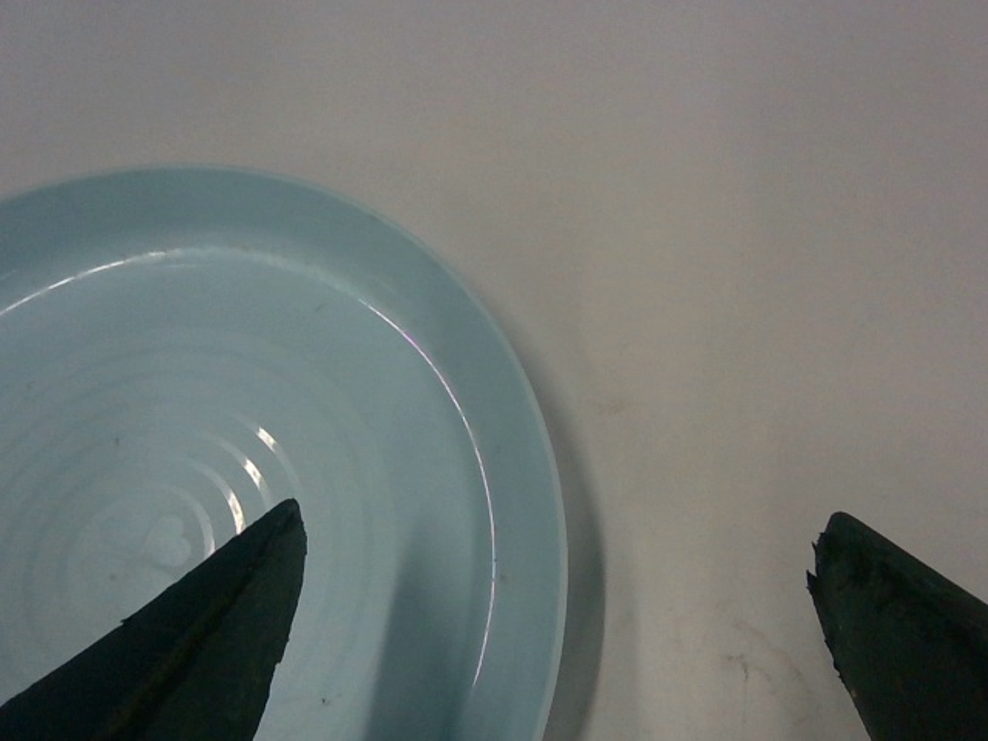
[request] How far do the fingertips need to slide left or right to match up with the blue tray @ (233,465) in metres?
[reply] left by 0.069 metres
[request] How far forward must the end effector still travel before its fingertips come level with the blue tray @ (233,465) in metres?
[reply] 0.033 metres
